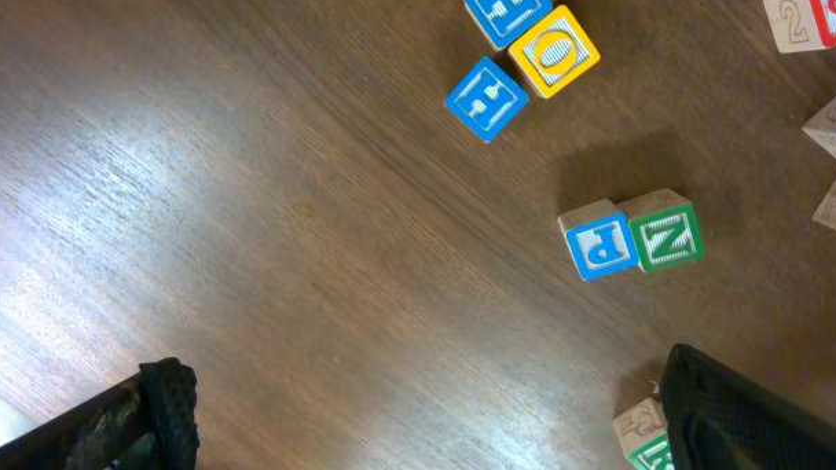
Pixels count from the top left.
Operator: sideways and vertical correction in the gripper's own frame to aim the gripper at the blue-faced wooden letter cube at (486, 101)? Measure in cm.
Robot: right: 3.5, up: 3.0
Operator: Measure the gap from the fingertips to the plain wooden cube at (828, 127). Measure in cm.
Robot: 24.0
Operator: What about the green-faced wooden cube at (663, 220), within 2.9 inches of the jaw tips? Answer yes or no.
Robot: No
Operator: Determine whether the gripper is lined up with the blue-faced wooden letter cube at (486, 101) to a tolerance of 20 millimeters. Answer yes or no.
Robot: No
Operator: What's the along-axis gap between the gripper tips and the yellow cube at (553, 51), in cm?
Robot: 14.8
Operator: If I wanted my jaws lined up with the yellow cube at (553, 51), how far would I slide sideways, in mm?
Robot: right: 64
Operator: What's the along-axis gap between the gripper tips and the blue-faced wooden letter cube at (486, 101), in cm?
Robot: 14.9
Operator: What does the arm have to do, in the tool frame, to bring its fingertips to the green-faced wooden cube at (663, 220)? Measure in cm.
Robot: right: 12.3, down: 2.3, forward: 12.6
